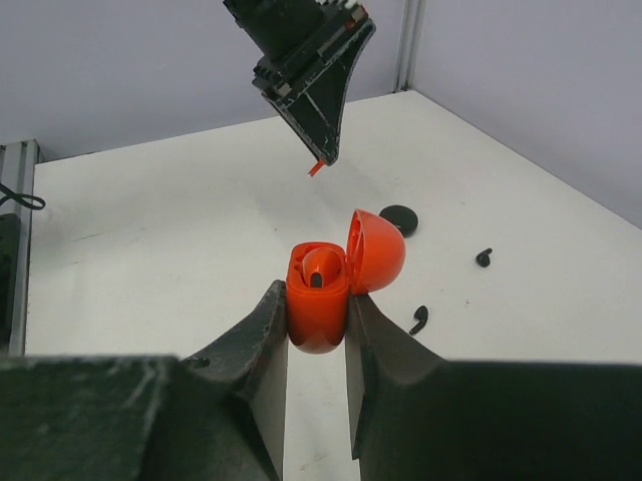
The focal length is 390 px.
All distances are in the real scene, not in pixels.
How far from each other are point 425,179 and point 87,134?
1.887 feet

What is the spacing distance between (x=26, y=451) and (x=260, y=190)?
52.4 centimetres

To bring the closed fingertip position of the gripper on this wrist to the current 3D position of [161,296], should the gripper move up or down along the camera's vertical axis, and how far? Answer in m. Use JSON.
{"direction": "down", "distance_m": 0.037}

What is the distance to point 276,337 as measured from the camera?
97 millimetres

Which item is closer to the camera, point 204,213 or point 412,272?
point 412,272

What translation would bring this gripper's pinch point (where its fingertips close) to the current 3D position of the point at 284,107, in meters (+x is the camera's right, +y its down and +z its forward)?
(-0.029, -0.126, 0.161)

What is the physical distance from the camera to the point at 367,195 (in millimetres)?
540

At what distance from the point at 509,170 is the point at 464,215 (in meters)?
0.15

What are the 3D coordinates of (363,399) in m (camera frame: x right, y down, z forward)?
(0.009, 0.035, 0.088)

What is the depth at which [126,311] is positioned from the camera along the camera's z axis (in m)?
0.39

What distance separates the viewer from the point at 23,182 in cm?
54.7

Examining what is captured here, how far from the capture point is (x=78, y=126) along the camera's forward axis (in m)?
0.66

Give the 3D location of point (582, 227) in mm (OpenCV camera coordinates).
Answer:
(338, -20, 503)

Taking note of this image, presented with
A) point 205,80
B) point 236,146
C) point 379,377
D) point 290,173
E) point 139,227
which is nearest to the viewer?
point 379,377

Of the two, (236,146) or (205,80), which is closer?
(236,146)

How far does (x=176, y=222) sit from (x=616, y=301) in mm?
512

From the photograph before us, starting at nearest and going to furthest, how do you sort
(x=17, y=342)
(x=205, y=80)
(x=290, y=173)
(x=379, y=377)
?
1. (x=379, y=377)
2. (x=17, y=342)
3. (x=290, y=173)
4. (x=205, y=80)

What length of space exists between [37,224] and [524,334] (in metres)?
0.57

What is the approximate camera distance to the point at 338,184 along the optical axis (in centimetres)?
55.9

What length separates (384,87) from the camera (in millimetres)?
877

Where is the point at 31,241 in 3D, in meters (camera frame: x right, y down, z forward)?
(-0.346, -0.003, 0.459)

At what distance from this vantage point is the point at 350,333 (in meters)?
0.12

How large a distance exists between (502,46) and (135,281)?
0.66 metres

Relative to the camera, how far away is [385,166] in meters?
0.60

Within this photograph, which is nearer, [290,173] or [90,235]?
[90,235]

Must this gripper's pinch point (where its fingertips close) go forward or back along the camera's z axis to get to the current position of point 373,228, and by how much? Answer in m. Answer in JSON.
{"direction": "back", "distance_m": 0.024}

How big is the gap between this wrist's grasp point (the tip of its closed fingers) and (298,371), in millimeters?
219
